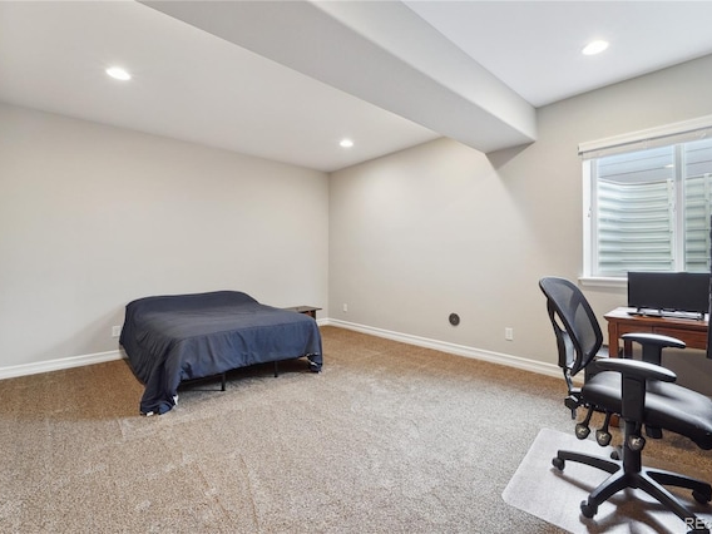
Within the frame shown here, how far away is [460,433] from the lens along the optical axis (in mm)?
2188

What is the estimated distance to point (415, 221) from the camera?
14.3 feet

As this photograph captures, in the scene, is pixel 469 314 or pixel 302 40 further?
pixel 469 314

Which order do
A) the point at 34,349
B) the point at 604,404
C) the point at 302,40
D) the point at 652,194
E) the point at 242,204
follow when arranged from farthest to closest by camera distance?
1. the point at 242,204
2. the point at 34,349
3. the point at 652,194
4. the point at 302,40
5. the point at 604,404

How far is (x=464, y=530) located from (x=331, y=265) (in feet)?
14.9

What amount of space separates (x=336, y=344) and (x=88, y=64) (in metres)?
3.57

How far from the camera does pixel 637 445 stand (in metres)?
1.34

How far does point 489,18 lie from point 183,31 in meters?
1.94

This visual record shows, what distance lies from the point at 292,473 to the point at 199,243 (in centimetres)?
340

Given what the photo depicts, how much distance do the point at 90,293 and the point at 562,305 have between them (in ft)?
14.2

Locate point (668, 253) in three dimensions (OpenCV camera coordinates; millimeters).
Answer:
(2436, -102, 2612)

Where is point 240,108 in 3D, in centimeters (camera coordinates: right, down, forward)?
(-112, -153, 335)

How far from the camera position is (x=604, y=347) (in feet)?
8.09

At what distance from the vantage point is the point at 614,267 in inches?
114

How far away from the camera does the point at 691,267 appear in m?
2.52

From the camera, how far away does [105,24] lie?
7.23 feet

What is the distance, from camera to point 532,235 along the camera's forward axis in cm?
328

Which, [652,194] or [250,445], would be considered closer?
[250,445]

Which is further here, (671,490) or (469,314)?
(469,314)

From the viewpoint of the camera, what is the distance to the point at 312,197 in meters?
5.56

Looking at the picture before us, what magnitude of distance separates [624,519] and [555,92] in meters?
3.06

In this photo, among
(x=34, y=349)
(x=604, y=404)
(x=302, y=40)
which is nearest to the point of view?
(x=604, y=404)

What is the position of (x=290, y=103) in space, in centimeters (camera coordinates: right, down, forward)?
(-61, -153, 324)
